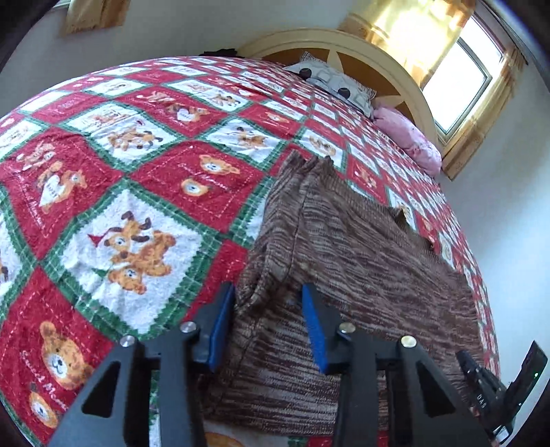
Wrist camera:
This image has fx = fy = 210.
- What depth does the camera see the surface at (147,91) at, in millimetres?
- about 223 mm
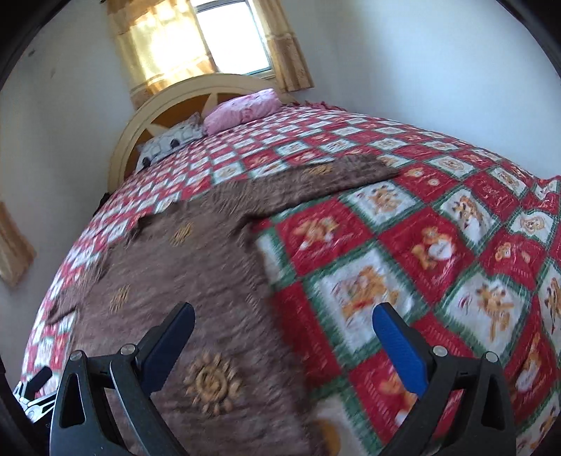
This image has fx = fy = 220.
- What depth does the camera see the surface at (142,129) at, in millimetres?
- about 1371 mm
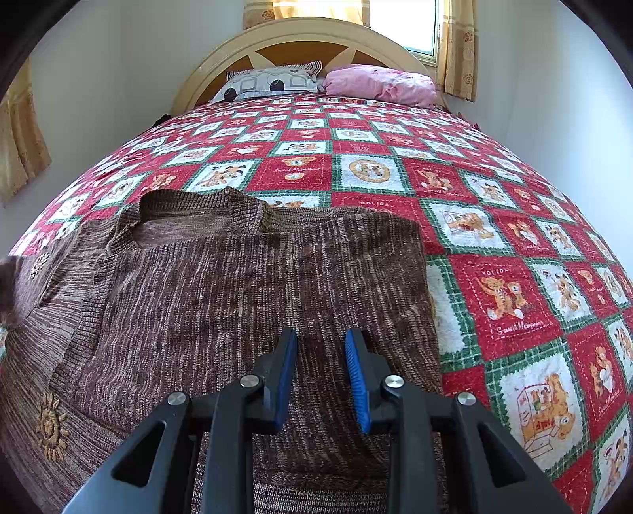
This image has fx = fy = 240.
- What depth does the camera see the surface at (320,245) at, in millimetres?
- about 159 mm
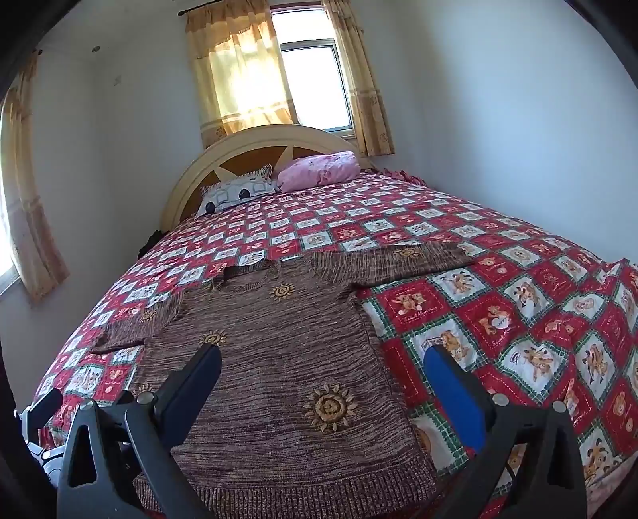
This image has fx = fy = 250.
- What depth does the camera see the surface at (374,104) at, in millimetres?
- about 1627 mm
